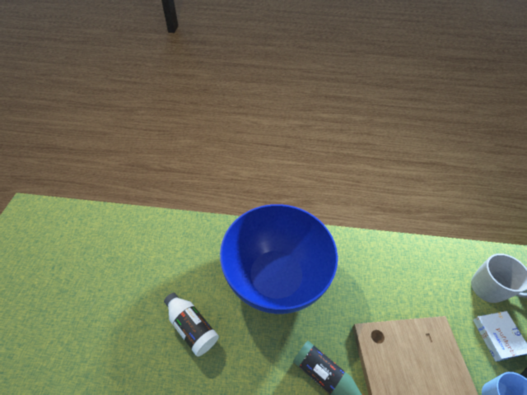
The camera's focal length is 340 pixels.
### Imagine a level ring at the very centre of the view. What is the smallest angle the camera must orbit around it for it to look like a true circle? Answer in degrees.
38

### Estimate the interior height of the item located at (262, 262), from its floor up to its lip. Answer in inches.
4.3

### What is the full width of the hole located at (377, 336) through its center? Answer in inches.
1.1

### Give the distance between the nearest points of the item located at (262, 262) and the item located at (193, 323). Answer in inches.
3.3

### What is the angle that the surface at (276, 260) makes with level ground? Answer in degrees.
0

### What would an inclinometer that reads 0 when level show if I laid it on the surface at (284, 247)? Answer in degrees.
38

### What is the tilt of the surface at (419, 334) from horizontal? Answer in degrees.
0

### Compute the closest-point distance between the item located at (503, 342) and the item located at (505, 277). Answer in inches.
0.9

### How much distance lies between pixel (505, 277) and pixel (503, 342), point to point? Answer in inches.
6.4

